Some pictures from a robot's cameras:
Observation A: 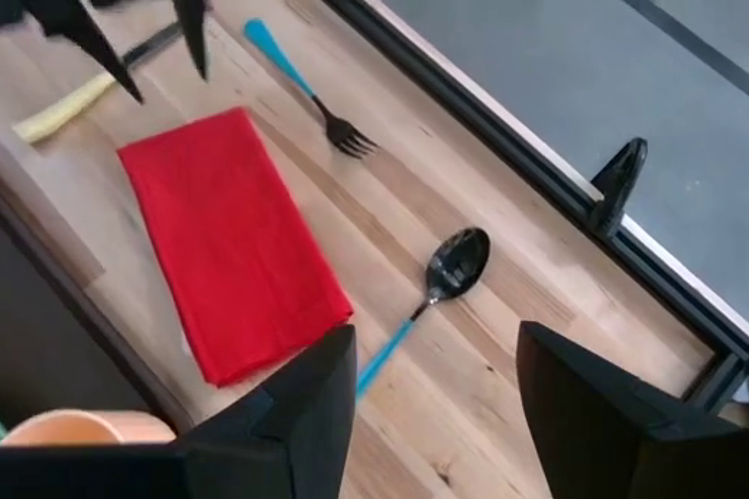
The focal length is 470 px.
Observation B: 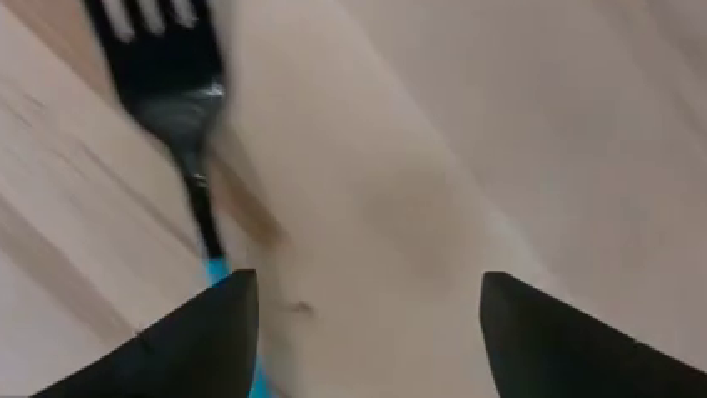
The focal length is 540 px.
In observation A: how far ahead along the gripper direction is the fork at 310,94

0.370m.

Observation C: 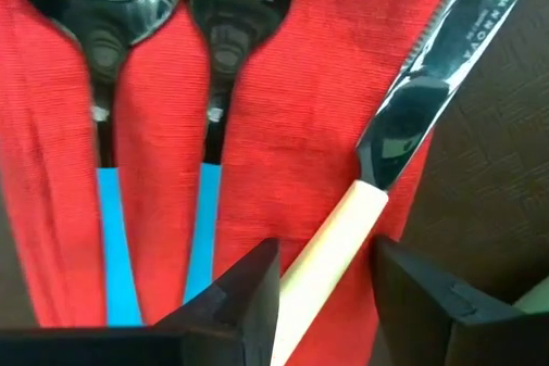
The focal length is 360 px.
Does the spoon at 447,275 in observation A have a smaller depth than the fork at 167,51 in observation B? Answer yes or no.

No.

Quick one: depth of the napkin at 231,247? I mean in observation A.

0.385m.

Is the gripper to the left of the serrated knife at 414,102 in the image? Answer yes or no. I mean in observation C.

Yes.

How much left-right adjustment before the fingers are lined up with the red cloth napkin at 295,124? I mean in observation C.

0.009m to the left.

